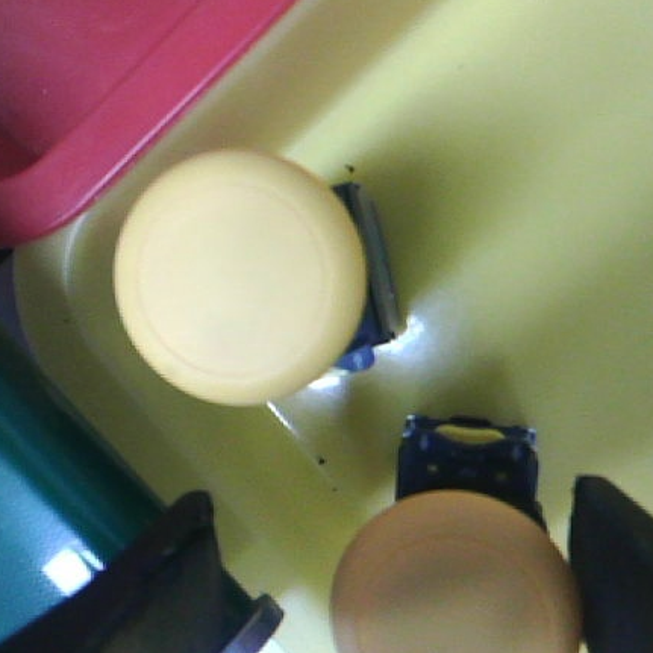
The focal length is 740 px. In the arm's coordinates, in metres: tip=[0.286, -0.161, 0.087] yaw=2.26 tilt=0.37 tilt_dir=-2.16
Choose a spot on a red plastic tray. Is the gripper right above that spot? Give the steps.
Red plastic tray: at (38, 94)
Where the gripper would land: (405, 543)
Gap right in the image ≈ -0.098 m
Gap up in the image ≈ 0.095 m
Image right, in the arm's axes = (cos(yaw), sin(yaw)) = (cos(2.26), sin(2.26)) = (-0.636, 0.772)
Image up, in the arm's axes = (-sin(yaw), cos(yaw)) = (-0.772, -0.636)
Move = gap right × image right + gap up × image up = -0.098 × (-0.636, 0.772) + 0.095 × (-0.772, -0.636) = (-0.011, -0.136) m
Goal = tip + move = (0.286, -0.161) + (-0.011, -0.136) = (0.275, -0.297) m
Distance to move = √((-0.011)² + (-0.136)²) = 0.136 m
Lined up (within 0.02 m)? 0.136 ≥ 0.02, so no
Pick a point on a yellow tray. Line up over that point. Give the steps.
Yellow tray: at (621, 182)
Where the gripper would land: (405, 543)
Gap right in the image ≈ 0.046 m
Gap up in the image ≈ 0.067 m
Image right, in the arm's axes = (cos(yaw), sin(yaw)) = (cos(2.26), sin(2.26)) = (-0.636, 0.772)
Image up, in the arm's axes = (-sin(yaw), cos(yaw)) = (-0.772, -0.636)
Move = gap right × image right + gap up × image up = 0.046 × (-0.636, 0.772) + 0.067 × (-0.772, -0.636) = (-0.081, -0.007) m
Goal = tip + move = (0.286, -0.161) + (-0.081, -0.007) = (0.205, -0.168) m
Distance to move = √((-0.081)² + (-0.007)²) = 0.081 m
Already lined up (within 0.02 m)? 0.081 ≥ 0.02, so no
